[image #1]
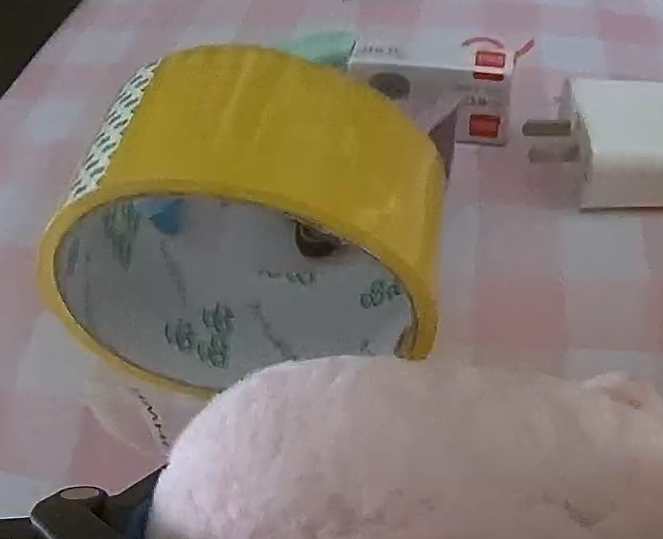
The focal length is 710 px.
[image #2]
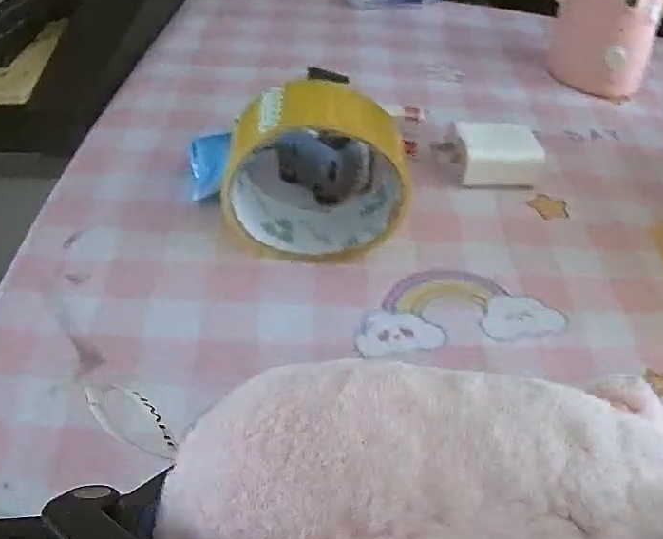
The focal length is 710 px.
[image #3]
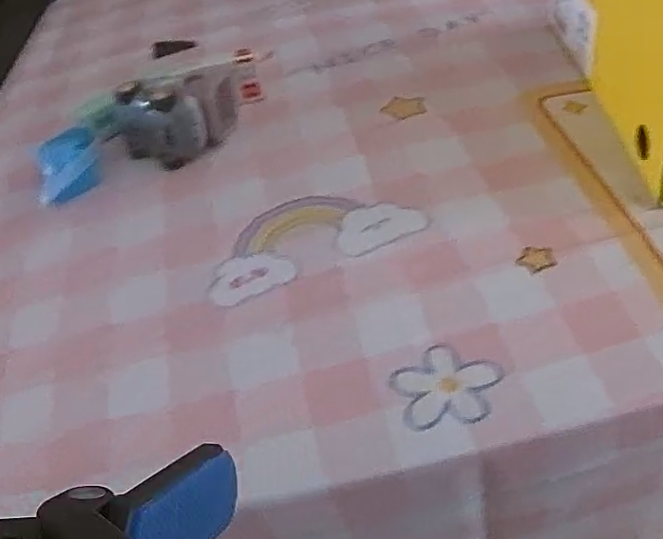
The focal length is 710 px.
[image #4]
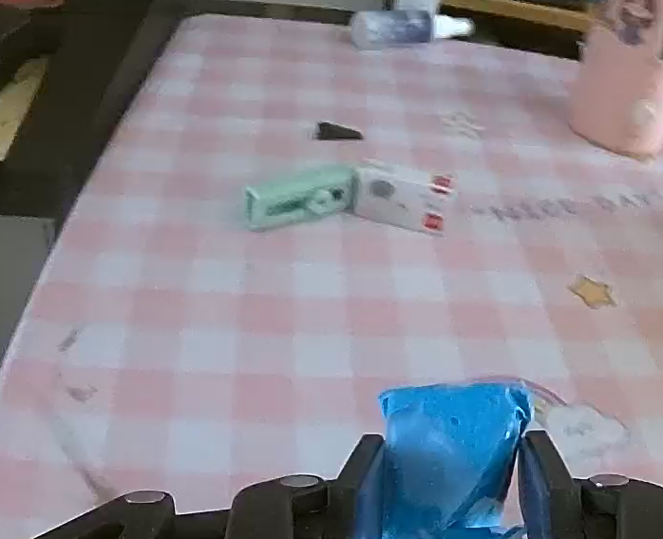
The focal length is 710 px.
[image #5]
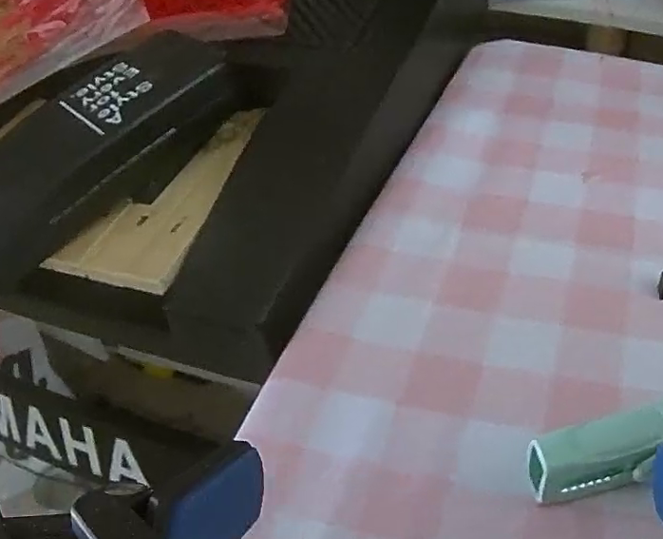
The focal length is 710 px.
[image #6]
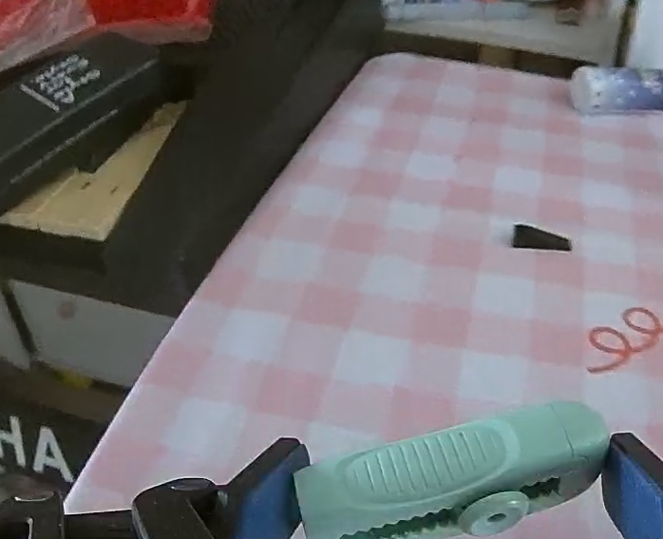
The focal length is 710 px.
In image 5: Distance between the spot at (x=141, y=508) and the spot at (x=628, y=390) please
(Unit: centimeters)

Looks like 20.1 cm.

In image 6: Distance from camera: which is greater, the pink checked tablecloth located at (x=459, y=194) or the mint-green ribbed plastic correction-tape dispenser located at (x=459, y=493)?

The pink checked tablecloth lies farther out.

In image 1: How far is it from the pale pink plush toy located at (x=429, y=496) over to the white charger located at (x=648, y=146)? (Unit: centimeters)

Just about 15.2 cm.

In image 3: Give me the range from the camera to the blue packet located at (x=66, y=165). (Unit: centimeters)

It's 37.4 cm away.

